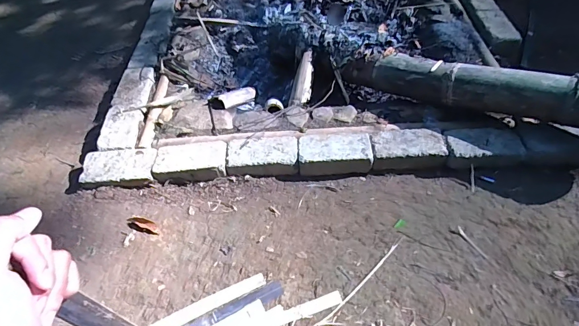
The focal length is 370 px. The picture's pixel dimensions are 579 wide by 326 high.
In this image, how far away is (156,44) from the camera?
145.7 cm

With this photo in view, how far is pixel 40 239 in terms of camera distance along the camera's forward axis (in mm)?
258

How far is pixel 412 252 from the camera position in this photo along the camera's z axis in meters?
0.90

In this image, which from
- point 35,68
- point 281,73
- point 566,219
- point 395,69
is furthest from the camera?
point 35,68

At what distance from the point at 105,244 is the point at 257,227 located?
15.94 inches

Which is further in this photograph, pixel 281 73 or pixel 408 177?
pixel 281 73

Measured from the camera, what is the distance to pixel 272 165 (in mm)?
1046

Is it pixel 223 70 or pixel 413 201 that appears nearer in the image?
pixel 413 201

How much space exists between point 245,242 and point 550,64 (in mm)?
1366

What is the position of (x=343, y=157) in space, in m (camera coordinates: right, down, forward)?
(0.153, -0.017, 1.027)

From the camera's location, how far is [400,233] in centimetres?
93.8

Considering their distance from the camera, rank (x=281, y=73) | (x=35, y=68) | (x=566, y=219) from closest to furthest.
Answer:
(x=566, y=219), (x=281, y=73), (x=35, y=68)

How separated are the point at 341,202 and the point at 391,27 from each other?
2.863 feet

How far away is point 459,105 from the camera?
41.32 inches

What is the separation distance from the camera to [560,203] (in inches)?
37.93

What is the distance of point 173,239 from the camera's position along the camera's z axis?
974 mm

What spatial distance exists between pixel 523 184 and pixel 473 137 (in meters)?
0.18

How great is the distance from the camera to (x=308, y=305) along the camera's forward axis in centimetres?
83.4

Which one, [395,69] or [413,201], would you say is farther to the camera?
[395,69]

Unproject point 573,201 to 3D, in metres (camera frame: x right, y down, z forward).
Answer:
(0.748, 0.102, 0.967)

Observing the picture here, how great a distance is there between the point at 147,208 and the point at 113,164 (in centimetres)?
17.0

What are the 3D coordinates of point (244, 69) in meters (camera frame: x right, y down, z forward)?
(-0.182, -0.375, 1.476)

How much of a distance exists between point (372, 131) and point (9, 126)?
1.28 metres
